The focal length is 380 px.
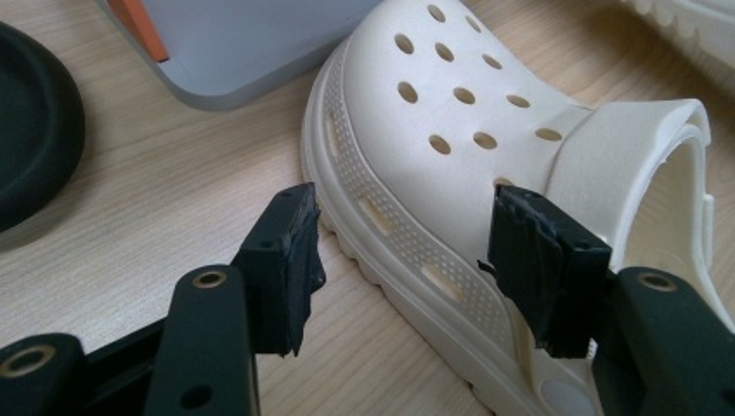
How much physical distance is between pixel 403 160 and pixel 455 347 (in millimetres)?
78

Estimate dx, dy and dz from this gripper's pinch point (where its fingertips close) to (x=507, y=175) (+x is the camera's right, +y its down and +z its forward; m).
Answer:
(0.037, -0.013, 0.015)

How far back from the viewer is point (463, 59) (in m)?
0.153

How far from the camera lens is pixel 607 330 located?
0.229 feet

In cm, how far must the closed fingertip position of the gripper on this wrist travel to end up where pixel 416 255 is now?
3.6

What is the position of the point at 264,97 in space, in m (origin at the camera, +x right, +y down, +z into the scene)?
(-0.055, -0.058, 0.199)

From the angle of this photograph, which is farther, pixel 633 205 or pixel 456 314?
pixel 456 314

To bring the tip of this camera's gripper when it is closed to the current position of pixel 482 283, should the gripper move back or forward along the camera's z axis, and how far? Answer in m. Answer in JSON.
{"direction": "forward", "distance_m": 0.018}

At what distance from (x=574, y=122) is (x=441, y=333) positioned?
95 mm

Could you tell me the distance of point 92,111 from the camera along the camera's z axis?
172 mm

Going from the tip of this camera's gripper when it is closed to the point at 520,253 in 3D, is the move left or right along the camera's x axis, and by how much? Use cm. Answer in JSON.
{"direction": "right", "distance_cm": 2.5}

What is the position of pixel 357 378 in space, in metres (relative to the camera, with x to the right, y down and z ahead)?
(-0.004, 0.072, 0.158)

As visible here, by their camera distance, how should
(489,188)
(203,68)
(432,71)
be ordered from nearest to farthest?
(489,188), (432,71), (203,68)

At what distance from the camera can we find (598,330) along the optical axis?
0.073 meters

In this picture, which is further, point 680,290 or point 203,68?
point 203,68

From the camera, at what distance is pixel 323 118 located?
0.537 ft

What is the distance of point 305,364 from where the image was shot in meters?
0.155

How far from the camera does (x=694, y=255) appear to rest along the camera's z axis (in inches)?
5.66

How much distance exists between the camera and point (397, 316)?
6.78 inches

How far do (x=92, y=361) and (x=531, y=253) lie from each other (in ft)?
0.275

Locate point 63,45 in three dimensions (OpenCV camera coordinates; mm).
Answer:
(-147, -79, 181)

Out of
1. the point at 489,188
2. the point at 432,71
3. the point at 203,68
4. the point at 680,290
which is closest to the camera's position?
the point at 680,290

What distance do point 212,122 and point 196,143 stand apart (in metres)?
0.014

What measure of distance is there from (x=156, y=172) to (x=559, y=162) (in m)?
0.164

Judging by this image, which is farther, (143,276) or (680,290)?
(143,276)

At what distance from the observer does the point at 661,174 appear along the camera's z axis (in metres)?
0.137
